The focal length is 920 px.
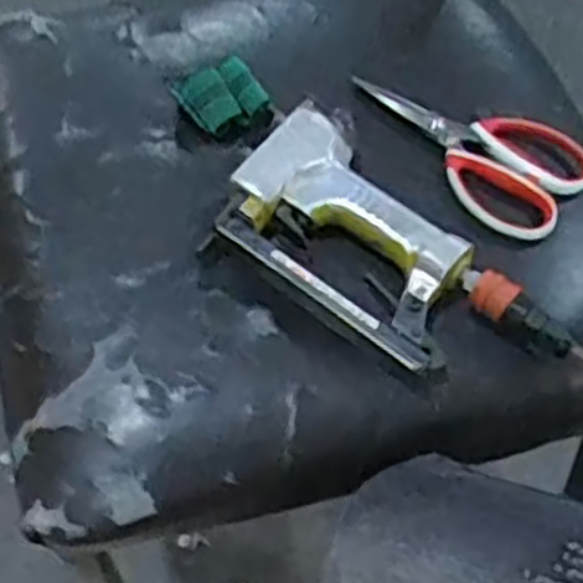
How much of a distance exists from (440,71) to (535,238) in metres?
0.202

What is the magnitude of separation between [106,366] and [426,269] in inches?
8.72

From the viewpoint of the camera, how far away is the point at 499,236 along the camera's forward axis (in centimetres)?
64.8

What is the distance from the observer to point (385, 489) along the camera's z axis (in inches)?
20.77

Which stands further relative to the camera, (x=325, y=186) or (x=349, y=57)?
(x=349, y=57)

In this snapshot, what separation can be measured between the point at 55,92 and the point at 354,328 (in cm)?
30.7

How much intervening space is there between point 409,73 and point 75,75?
272 millimetres

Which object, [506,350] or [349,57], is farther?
[349,57]

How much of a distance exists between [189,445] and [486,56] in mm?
406

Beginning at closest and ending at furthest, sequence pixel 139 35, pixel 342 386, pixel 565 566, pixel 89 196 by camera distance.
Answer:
1. pixel 565 566
2. pixel 342 386
3. pixel 89 196
4. pixel 139 35

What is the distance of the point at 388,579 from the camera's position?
0.486m

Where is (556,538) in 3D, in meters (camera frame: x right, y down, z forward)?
(0.139, 0.129, 0.471)

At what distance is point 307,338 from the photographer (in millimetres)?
616

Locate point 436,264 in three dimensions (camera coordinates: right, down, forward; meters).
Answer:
(0.097, -0.018, 0.617)

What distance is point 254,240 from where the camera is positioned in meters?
0.631

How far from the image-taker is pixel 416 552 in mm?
481

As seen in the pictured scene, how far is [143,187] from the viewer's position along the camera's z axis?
0.676 metres

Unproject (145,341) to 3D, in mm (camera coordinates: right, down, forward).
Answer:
(-97, 34, 618)

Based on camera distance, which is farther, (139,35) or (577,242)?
(139,35)

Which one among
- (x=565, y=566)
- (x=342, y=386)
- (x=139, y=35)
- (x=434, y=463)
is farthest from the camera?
(x=139, y=35)

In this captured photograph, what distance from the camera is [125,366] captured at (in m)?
0.609

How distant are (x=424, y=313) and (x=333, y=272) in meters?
0.071

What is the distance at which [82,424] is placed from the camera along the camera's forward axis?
59.1cm
